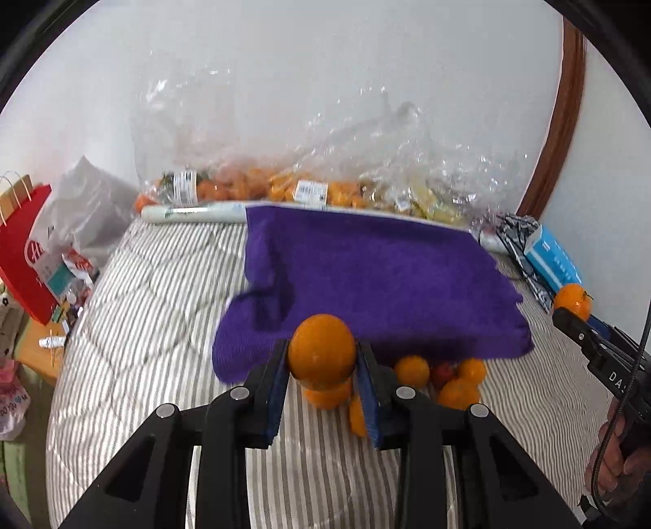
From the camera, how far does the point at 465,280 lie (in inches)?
12.77

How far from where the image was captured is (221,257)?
1.015 feet

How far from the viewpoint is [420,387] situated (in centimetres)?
20.4

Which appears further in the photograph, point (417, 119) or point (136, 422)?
point (417, 119)

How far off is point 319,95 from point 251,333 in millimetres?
406

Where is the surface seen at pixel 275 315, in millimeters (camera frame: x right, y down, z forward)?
(-44, 31, 235)

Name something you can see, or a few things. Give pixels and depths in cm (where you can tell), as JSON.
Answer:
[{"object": "striped bedcover", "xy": [155, 309], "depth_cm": 24.0}, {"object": "white roll", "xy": [191, 212], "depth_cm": 33.4}, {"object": "purple towel", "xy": [379, 285], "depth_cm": 30.1}, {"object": "small red fruit", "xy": [444, 372], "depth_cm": 21.2}, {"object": "red paper bag", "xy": [25, 252]}]

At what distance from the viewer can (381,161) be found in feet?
1.316

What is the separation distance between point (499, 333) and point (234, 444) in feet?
0.929

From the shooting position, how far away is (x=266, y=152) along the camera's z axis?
0.387 m

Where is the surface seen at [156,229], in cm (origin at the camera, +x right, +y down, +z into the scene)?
(-26.7, -8.7, 33.4)

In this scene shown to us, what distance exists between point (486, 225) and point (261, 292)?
396 millimetres

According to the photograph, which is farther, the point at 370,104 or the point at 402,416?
the point at 370,104

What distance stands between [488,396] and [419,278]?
17.9 centimetres

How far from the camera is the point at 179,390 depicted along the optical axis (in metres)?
0.185

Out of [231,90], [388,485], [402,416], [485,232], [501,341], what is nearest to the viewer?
[402,416]

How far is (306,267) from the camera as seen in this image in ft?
0.998

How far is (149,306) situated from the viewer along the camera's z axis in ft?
0.791
